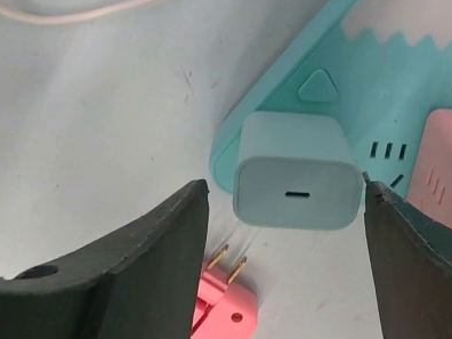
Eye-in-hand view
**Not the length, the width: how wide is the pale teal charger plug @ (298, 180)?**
3.9 cm

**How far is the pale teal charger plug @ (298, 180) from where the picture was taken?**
14.2 cm

